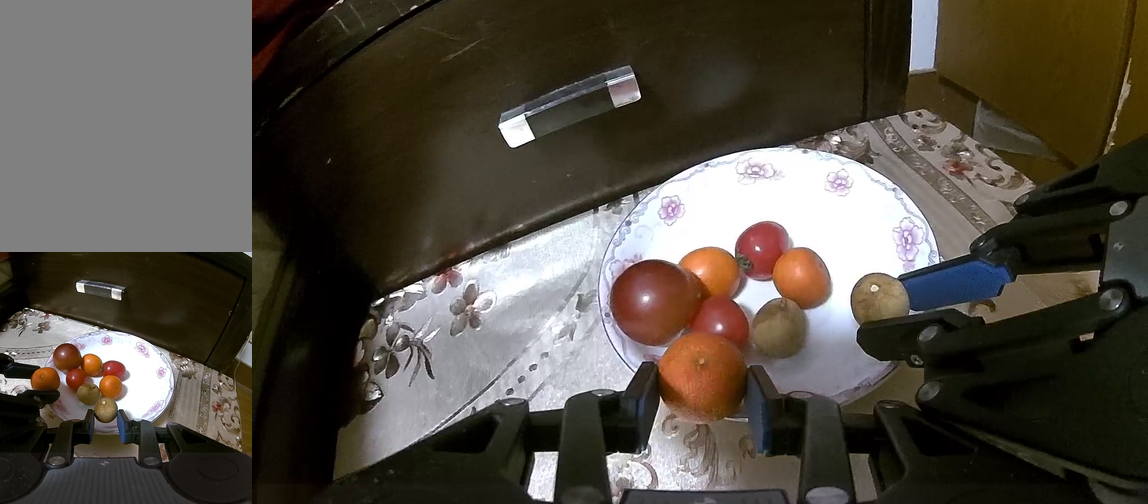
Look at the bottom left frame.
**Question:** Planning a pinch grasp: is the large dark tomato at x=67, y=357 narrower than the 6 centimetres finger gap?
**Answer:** Yes.

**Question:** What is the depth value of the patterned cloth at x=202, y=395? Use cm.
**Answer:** Around 23.0 centimetres.

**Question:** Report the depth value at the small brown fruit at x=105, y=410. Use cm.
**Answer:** Around 13.7 centimetres.

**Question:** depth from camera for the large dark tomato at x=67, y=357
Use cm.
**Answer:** Around 21.2 centimetres.

